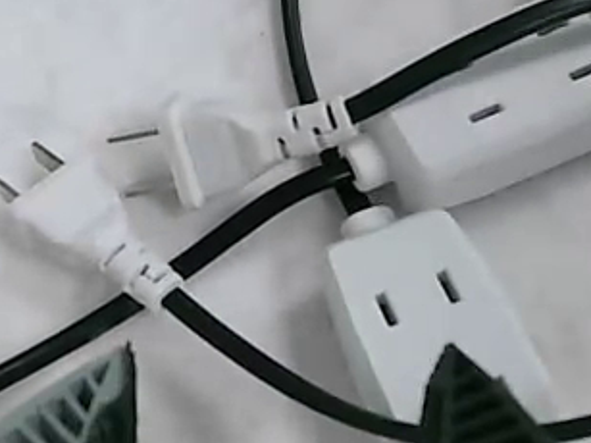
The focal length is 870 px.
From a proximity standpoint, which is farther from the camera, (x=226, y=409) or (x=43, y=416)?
(x=226, y=409)

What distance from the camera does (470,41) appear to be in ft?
0.534

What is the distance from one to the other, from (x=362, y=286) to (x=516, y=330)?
0.025 m

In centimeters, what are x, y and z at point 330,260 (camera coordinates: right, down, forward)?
(0.6, 0.7, 15.7)

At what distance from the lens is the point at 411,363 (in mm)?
147

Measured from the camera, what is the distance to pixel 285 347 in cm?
16.4

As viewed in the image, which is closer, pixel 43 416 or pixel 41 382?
pixel 43 416

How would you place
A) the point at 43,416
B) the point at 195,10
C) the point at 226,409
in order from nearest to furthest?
the point at 43,416, the point at 226,409, the point at 195,10

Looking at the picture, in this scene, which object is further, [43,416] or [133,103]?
[133,103]

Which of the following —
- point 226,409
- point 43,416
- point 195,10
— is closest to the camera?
point 43,416

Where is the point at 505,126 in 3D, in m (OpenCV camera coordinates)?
(0.037, -0.017, 0.164)

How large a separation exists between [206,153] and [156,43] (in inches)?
1.40

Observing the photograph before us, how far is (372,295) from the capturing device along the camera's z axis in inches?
6.04

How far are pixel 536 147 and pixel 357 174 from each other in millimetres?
32

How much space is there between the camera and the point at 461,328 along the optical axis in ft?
0.487

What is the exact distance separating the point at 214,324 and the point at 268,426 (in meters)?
0.021

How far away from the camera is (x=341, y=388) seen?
162 millimetres

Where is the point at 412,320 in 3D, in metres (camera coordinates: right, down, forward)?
(0.019, 0.016, 0.150)

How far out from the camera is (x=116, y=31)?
18.7cm

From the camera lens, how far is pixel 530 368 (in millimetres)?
146

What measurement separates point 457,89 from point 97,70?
7.5 cm

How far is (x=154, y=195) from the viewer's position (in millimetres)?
172
